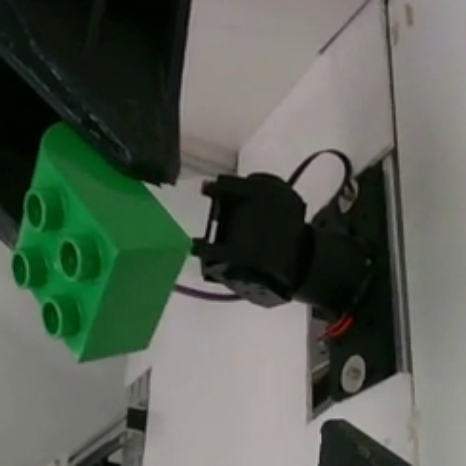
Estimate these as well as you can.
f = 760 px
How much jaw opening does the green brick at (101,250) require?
3.7 centimeters
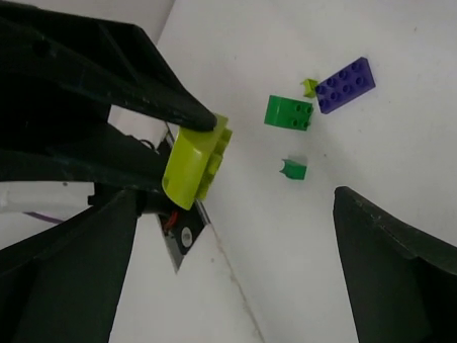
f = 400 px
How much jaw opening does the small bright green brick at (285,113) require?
3.0 centimeters
